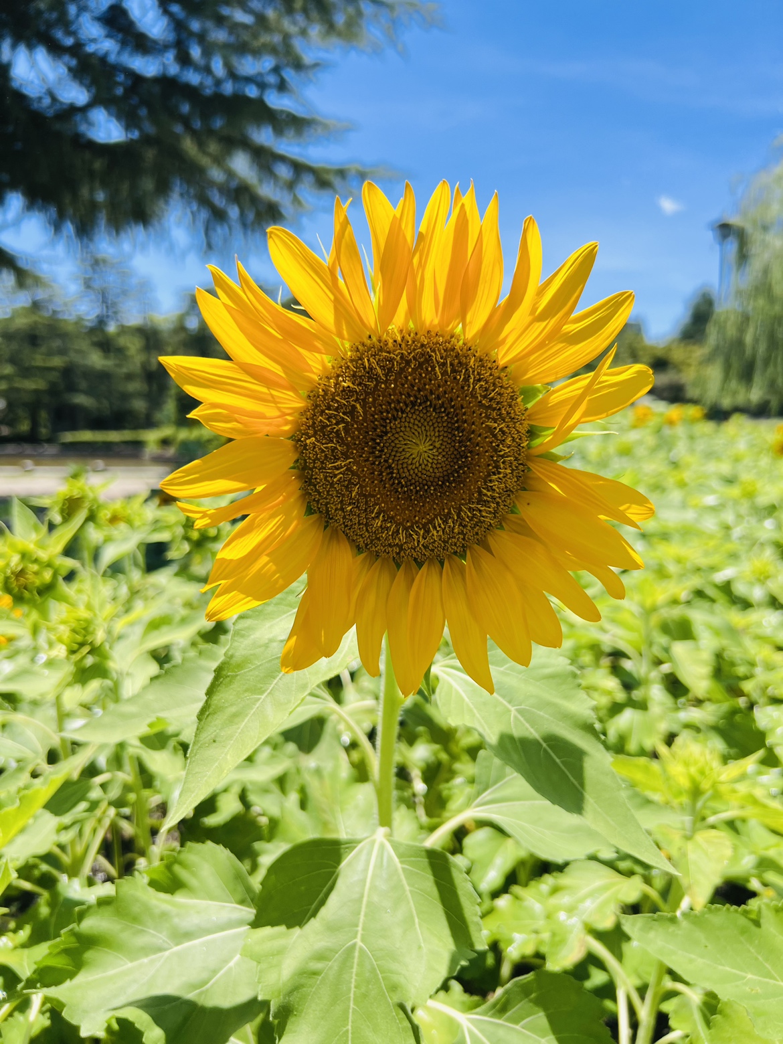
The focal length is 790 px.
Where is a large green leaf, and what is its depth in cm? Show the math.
Pixel: (249, 697)
Opposite edges: (164, 829), (300, 585)
Size in the image = √((300 - 164)² + (829 - 585)²) = 279 px
Actual size ≈ 10.2 cm
Distance from the camera = focal length × actual size / size in the image = 790 × 10.2 / 279 = 28.9 cm
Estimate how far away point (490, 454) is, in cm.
32.0
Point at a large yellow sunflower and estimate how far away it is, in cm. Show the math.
Pixel: (411, 441)
Opposite edges: (374, 186), (415, 687)
Size in the image = √((415 - 374)² + (687 - 186)²) = 503 px
Actual size ≈ 19.8 cm
Distance from the camera = focal length × actual size / size in the image = 790 × 19.8 / 503 = 31.1 cm
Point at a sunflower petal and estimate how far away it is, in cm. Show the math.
Pixel: (427, 259)
Opposite edges: (417, 328), (441, 182)
Size in the image = √((441 - 417)² + (328 - 182)²) = 148 px
Actual size ≈ 5.5 cm
Distance from the camera = focal length × actual size / size in the image = 790 × 5.5 / 148 = 29.4 cm
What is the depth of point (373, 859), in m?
0.330
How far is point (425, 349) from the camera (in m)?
0.308
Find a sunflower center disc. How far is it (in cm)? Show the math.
Pixel: (413, 445)
Opposite edges: (301, 464), (527, 426)
Size in the image = √((527 - 301)² + (464 - 426)²) = 229 px
Actual size ≈ 9.2 cm
Distance from the camera = focal length × actual size / size in the image = 790 × 9.2 / 229 = 31.7 cm
